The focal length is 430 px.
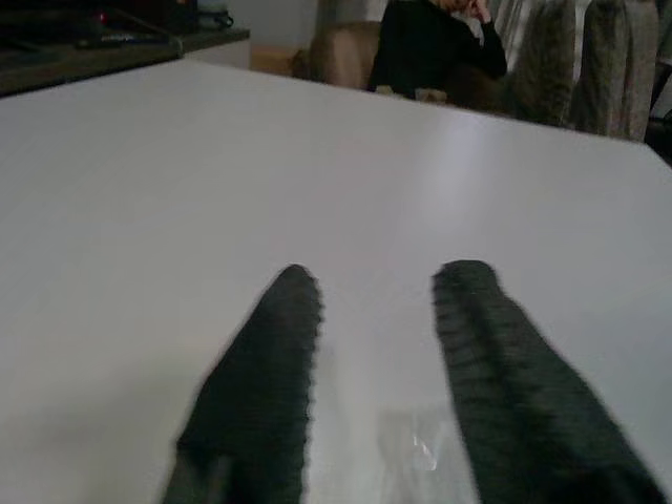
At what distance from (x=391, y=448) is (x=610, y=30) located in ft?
3.415

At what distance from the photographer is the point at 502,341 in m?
0.067

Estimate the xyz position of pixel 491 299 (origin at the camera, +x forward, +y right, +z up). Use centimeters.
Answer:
(7.8, 2.7, -0.9)

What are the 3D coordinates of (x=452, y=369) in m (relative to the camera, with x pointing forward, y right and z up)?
(0.079, 0.020, -0.022)

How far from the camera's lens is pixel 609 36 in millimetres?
881

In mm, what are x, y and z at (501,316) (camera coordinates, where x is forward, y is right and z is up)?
(73, 27, -11)

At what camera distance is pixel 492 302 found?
0.255 feet

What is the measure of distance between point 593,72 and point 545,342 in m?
1.090

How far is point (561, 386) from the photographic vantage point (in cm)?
6.2

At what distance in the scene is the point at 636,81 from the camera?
0.890 meters

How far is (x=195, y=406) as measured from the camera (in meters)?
0.065

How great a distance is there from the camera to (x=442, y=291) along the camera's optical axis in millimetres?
93

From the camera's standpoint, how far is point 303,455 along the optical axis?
0.068 m

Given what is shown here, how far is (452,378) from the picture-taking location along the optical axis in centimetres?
7.9

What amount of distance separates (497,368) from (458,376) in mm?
12
